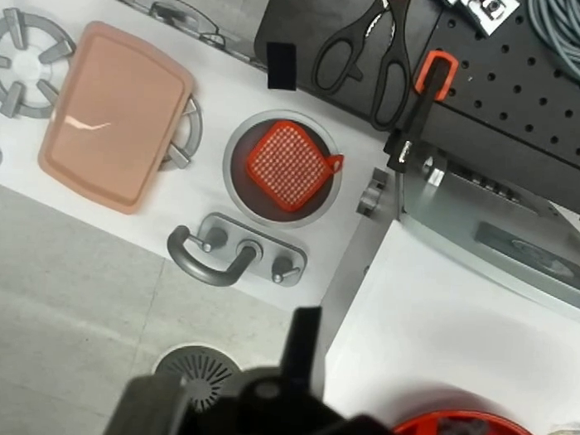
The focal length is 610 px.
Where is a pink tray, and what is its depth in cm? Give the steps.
Pixel: (118, 118)
Opposite edges: (86, 198), (151, 44)
Size in pixels = √((151 − 86)² + (198 − 44)²) = 167 px
Actual size ≈ 23.0 cm
Depth = focal length × actual size / size in pixels = 610 × 23.0 / 167 = 84.0 cm
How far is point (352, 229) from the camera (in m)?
0.867
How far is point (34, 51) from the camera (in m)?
0.802
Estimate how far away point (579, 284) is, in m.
0.479
